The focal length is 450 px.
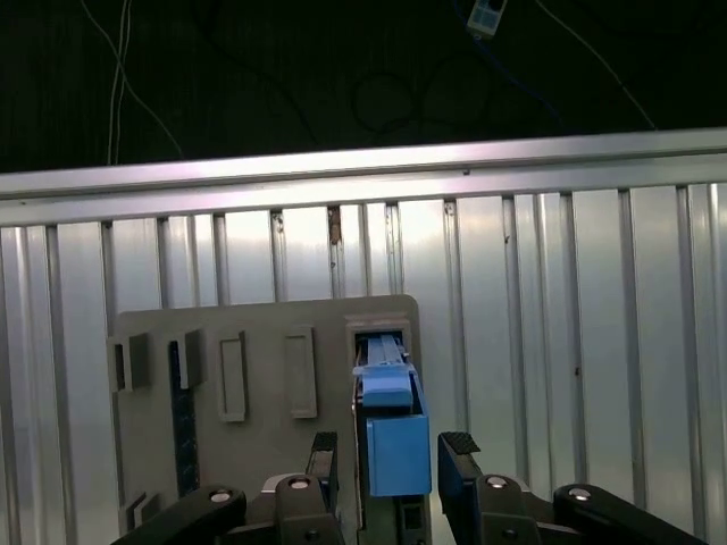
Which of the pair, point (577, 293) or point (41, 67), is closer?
point (577, 293)

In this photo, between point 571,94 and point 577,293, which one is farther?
point 571,94

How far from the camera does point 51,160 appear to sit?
1.178 metres

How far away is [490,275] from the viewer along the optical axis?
1.022 feet

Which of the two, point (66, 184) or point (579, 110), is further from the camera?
point (579, 110)

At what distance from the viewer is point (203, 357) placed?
0.302 meters

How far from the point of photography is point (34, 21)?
1.177m

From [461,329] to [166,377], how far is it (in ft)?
0.672

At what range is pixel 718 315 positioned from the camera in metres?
0.310

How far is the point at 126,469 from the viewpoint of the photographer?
1.012ft

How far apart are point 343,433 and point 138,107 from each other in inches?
46.12

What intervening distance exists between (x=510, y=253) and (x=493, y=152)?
0.232 feet

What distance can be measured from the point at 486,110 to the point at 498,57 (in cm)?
13.8

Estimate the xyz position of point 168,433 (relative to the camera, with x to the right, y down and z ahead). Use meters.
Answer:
(-0.131, 0.106, 0.306)

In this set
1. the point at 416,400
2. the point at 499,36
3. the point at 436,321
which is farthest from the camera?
the point at 499,36

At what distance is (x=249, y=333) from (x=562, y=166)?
243mm

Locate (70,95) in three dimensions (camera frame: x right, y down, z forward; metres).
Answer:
(-0.763, -0.479, 1.174)

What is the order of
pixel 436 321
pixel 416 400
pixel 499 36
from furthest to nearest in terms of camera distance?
pixel 499 36
pixel 436 321
pixel 416 400

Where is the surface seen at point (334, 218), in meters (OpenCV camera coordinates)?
(-0.018, -0.041, 0.314)

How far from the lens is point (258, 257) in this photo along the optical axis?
313 mm

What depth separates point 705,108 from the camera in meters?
1.137

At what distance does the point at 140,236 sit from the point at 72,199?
56 millimetres

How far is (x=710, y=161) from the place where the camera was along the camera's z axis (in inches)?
12.08
